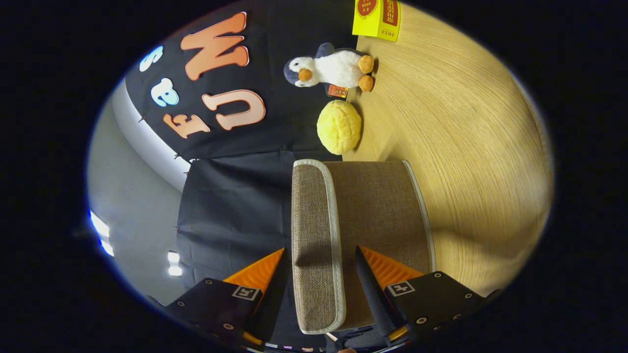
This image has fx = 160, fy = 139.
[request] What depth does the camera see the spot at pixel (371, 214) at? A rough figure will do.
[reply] 0.19 m
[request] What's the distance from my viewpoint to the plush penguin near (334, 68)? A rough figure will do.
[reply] 0.28 m
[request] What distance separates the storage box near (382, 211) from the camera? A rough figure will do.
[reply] 0.19 m
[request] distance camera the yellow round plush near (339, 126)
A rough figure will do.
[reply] 0.39 m
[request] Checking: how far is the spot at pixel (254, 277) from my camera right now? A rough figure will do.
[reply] 0.09 m
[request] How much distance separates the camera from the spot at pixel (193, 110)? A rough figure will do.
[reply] 0.61 m
